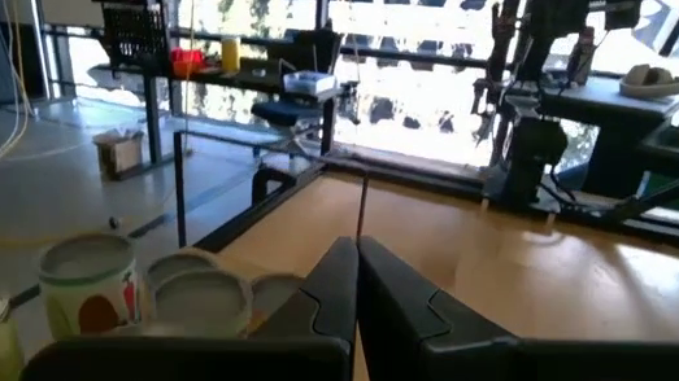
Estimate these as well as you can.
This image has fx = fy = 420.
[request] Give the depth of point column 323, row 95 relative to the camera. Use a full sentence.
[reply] Looking through the camera, point column 323, row 95 is about 2235 mm away.
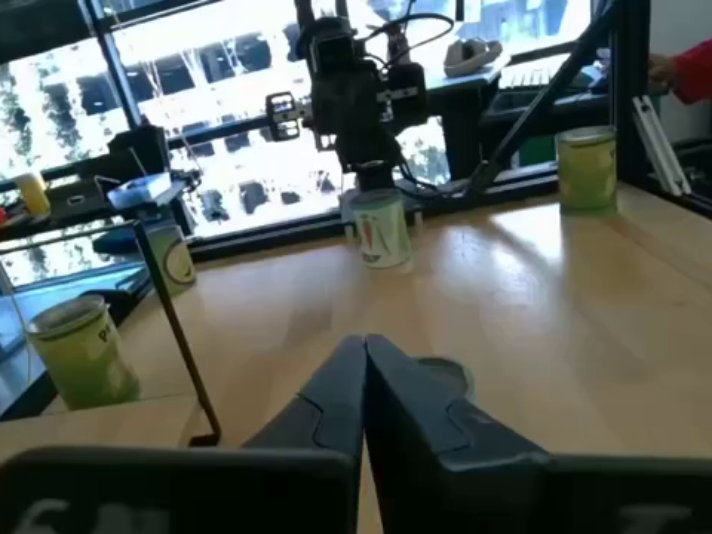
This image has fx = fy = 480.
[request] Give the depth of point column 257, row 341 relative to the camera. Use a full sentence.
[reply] Looking through the camera, point column 257, row 341 is about 500 mm away.
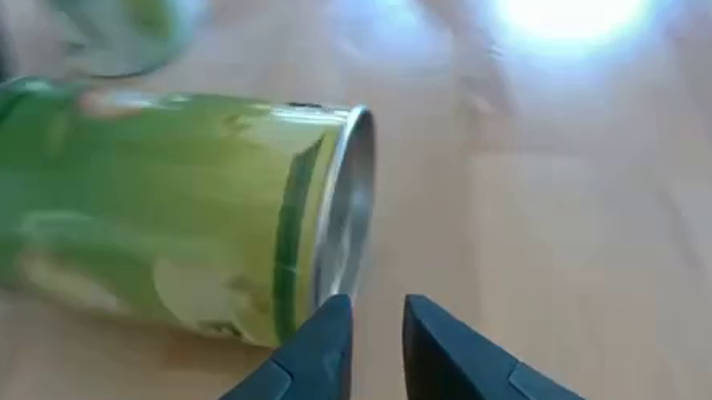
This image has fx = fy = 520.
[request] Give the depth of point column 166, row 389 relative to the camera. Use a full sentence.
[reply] Looking through the camera, point column 166, row 389 is about 150 mm away.
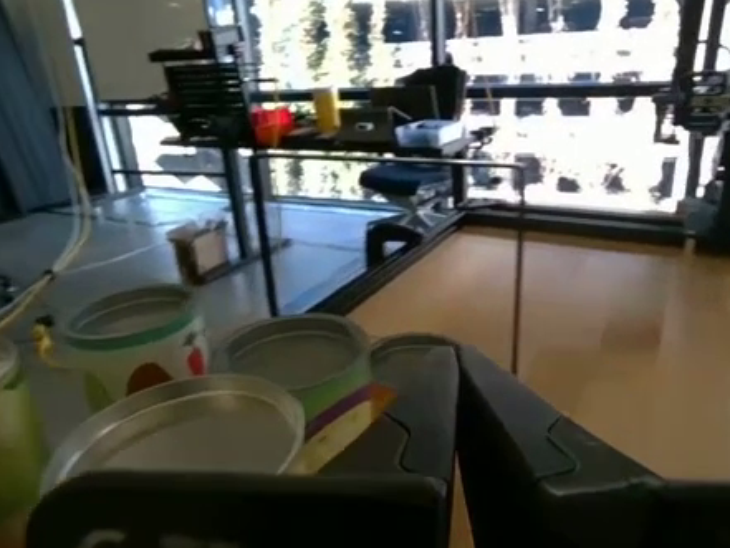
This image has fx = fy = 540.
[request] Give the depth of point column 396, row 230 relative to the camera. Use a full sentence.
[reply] Looking through the camera, point column 396, row 230 is about 693 mm away.
